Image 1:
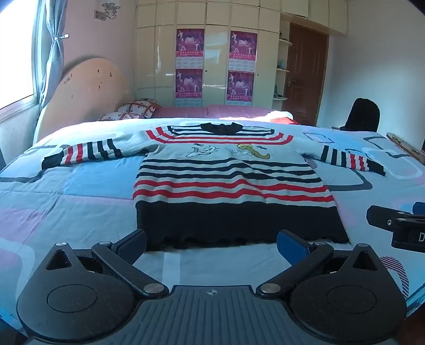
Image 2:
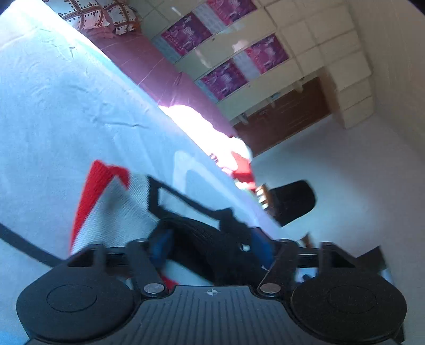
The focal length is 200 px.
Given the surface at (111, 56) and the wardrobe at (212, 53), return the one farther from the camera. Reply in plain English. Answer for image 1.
Farther: the wardrobe at (212, 53)
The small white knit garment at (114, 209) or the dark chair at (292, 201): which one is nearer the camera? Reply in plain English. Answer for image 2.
I'd say the small white knit garment.
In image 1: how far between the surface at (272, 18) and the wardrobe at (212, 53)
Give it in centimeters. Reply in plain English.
Somewhere around 108 centimetres.
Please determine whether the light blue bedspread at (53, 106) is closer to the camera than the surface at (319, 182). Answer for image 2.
yes
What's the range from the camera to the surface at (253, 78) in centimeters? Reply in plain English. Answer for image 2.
Close to 218 centimetres.
